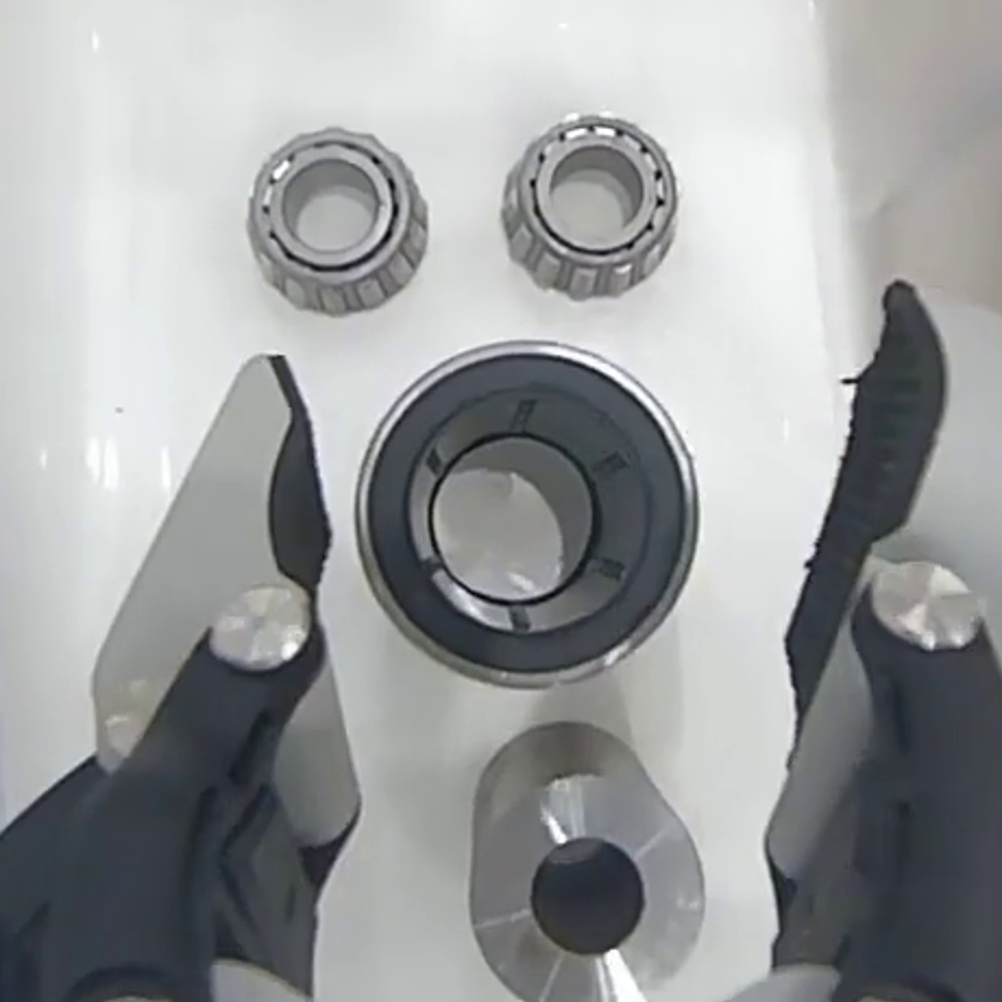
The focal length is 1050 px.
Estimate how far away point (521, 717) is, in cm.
21.8
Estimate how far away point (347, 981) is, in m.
0.207
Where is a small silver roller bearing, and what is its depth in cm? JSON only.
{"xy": [336, 218], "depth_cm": 22.3}
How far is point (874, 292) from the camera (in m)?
0.233
